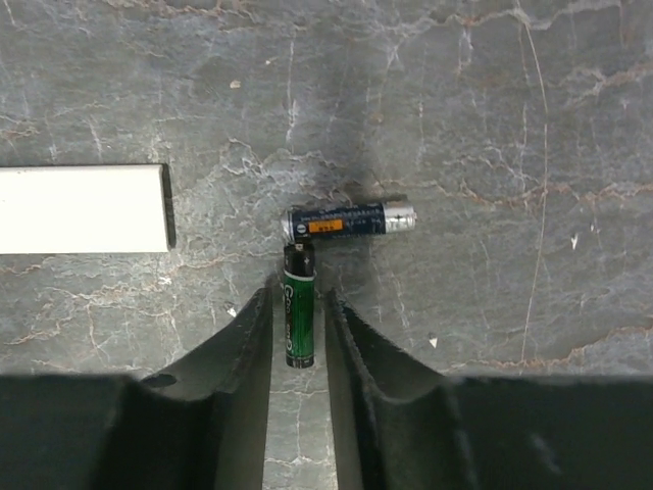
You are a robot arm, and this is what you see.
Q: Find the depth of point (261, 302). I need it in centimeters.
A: About 12.6 centimeters from the camera.
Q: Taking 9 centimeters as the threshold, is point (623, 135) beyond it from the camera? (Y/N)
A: Y
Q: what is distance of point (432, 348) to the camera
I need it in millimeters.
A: The camera is 160 millimeters from point (432, 348).
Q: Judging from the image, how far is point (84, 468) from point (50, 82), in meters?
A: approx 0.138 meters
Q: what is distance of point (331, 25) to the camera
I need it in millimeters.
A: 129 millimeters.
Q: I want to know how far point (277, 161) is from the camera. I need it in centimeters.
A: About 13.9 centimeters.
